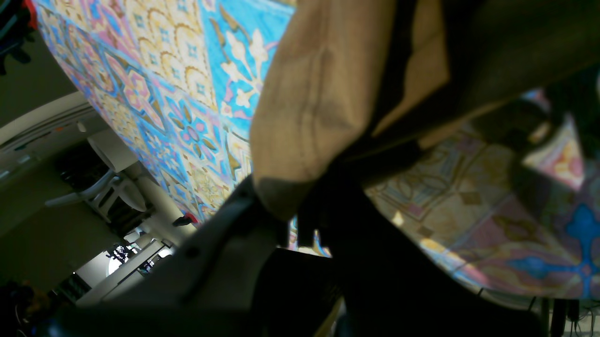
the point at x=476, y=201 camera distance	0.113 metres
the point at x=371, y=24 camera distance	0.062 metres
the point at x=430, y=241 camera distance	0.143 metres
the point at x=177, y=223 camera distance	0.461 metres
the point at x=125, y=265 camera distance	3.365 metres
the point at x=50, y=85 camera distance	1.327 metres
